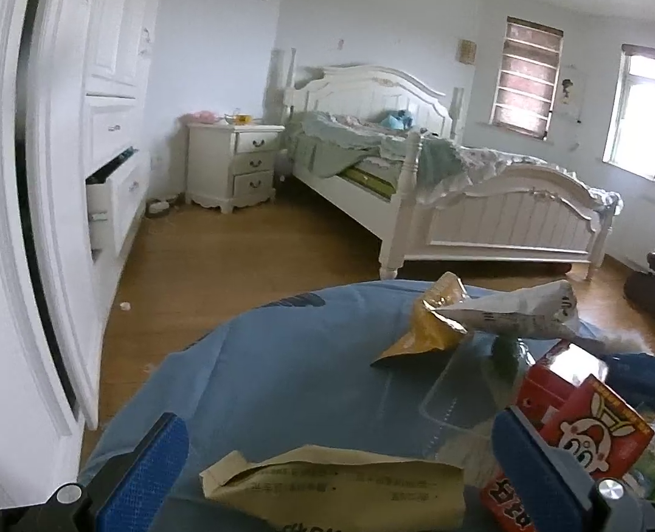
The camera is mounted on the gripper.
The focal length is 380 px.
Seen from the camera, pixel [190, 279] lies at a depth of 5.2 feet.
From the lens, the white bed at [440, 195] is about 5.0 feet away.
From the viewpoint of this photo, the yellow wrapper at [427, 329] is 0.9 feet away.
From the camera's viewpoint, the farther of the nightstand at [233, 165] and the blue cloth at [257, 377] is the nightstand.
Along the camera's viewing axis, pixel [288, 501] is 0.5 feet out.
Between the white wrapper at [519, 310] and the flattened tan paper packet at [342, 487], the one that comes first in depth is the flattened tan paper packet.
